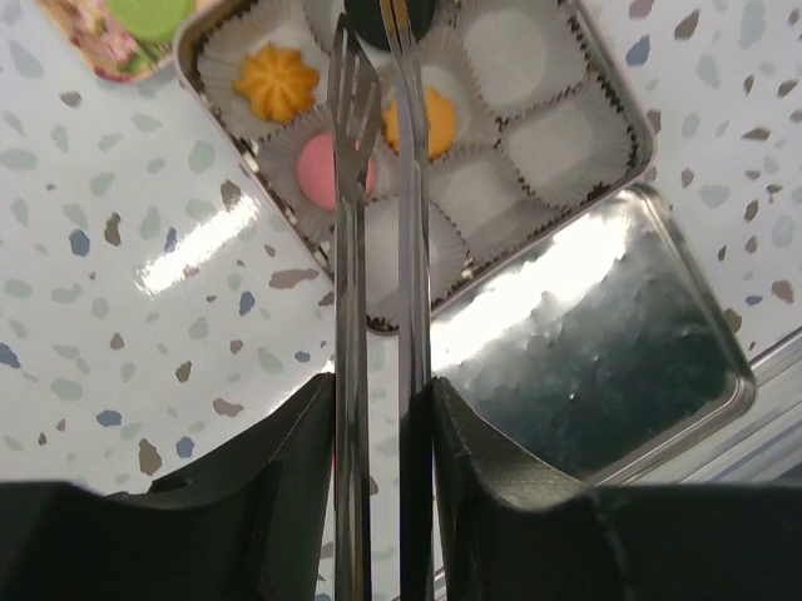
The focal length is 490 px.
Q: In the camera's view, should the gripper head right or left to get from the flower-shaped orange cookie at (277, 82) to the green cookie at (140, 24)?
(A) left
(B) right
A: A
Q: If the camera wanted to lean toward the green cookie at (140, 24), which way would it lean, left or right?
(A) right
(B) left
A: B
